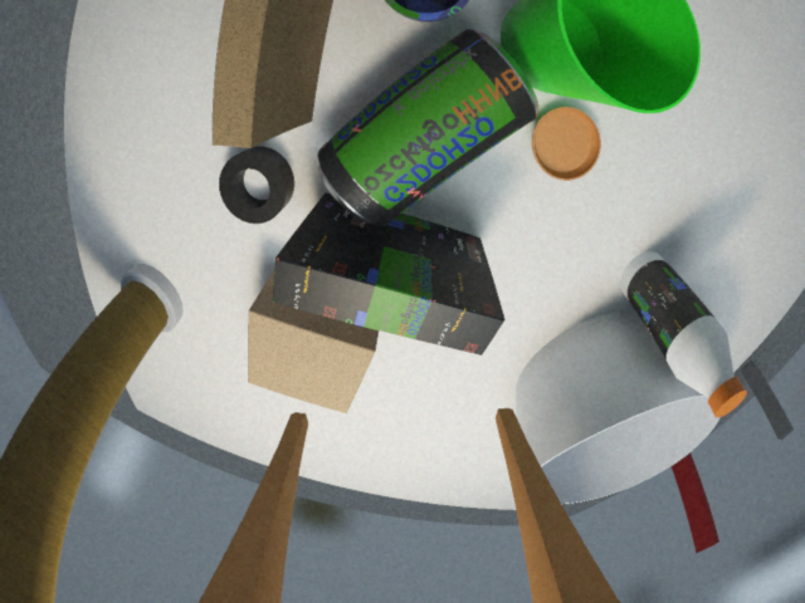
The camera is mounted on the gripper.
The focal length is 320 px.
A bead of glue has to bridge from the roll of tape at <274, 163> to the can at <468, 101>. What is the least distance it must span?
4 cm
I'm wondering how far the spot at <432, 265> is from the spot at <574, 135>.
14 cm
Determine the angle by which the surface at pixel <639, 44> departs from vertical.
0°
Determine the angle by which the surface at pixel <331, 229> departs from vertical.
0°
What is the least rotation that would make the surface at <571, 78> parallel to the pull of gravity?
0°
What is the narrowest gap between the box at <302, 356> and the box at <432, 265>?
5 cm
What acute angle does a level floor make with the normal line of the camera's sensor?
52°
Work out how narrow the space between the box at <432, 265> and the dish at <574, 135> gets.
7 cm
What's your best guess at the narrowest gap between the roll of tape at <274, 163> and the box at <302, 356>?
5 cm
